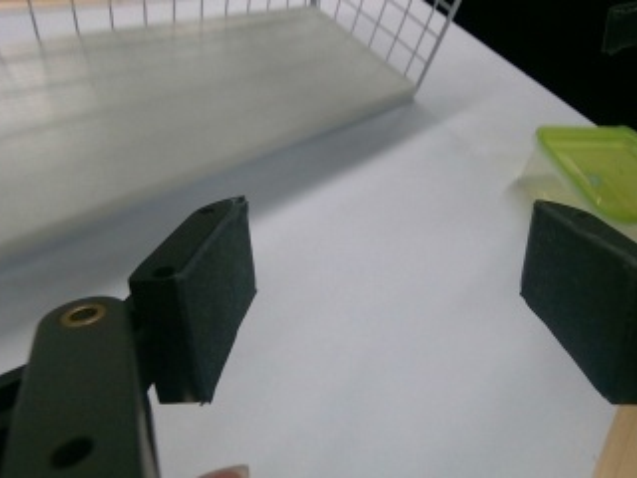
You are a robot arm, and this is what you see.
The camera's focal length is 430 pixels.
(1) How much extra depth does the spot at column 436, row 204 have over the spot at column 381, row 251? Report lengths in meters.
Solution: The spot at column 436, row 204 sits 0.046 m further back.
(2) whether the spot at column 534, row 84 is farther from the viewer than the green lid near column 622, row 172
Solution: yes
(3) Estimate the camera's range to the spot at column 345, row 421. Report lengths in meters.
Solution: That's 0.213 m.
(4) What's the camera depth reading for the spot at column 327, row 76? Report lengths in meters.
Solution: Estimated at 0.380 m.
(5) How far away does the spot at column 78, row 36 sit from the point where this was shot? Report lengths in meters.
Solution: Somewhere near 0.323 m.
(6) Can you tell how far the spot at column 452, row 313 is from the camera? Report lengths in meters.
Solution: It's about 0.271 m away.
